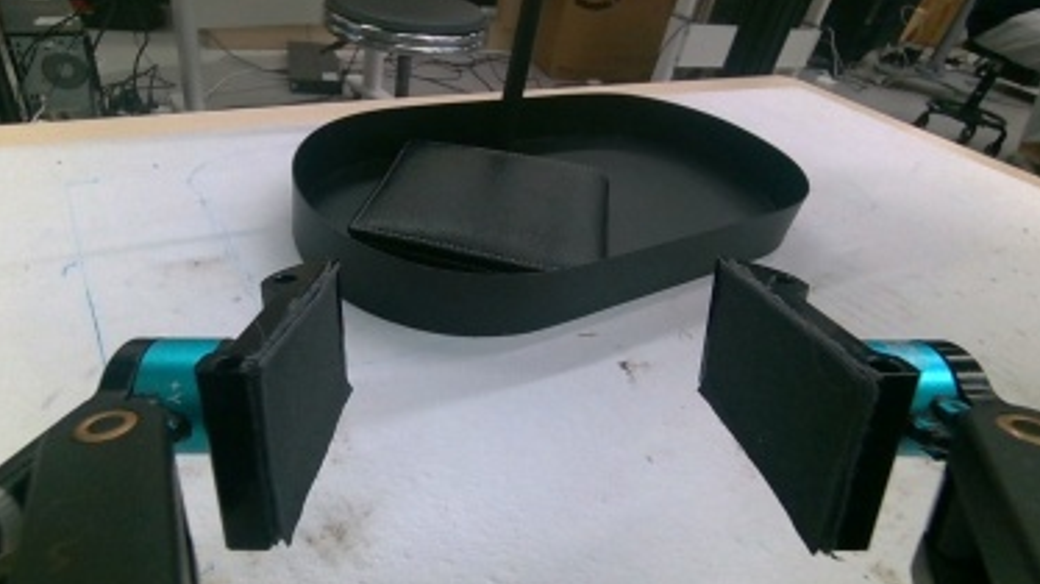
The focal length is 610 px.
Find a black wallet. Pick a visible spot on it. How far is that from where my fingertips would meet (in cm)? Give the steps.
Where the fingertips would meet: at (524, 335), depth ≈ 11.4 cm
Black wallet: at (474, 209), depth ≈ 28.5 cm
Forward = object depth - fingertip depth = 28.5 - 11.4 = 17.1 cm
Right of the fingertips ≈ -0.9 cm
Down from the fingertips ≈ -4.8 cm
Distance = √(forward² + right² + down²) = √(17.1² + (-0.9)² + (-4.8)²) = 17.8 cm
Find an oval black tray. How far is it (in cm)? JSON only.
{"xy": [707, 190], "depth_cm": 38.2}
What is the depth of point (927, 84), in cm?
323.9
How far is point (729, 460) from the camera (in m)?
0.209
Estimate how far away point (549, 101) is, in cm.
38.0
